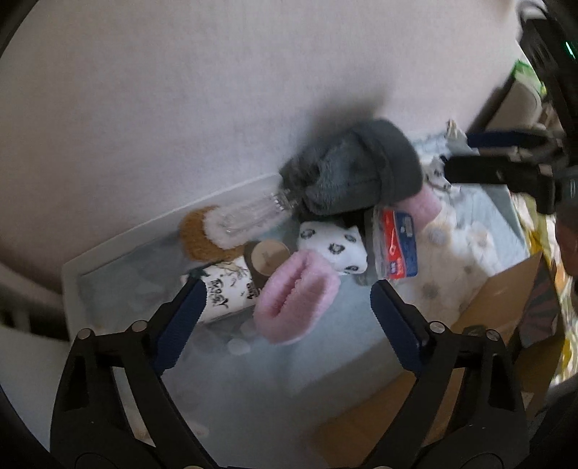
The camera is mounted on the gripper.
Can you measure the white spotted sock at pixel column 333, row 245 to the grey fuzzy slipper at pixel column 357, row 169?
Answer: 6.7 cm
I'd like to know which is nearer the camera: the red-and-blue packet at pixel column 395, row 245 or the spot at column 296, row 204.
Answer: the red-and-blue packet at pixel column 395, row 245
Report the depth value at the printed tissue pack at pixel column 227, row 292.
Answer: 16.7 cm
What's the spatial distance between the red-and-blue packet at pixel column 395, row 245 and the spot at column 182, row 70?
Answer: 20.1 cm
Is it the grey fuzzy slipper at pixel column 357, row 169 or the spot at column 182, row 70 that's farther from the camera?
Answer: the grey fuzzy slipper at pixel column 357, row 169
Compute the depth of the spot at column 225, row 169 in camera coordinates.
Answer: 16.2 cm
